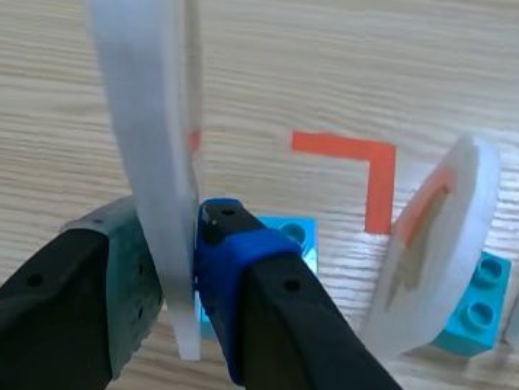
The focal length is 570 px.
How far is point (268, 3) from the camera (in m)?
0.267
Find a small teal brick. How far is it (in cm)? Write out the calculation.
Location: (468, 335)
Edges: (457, 354), (509, 261)
Span in the image = sqrt((509 - 457)^2 + (354 - 261)^2) = 107 px
Real span ≈ 3.5 cm
Depth = focal length * real span / span in the image = 570 * 3.5 / 107 = 18.6 cm
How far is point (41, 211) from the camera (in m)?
0.227
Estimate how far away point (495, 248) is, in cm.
21.3
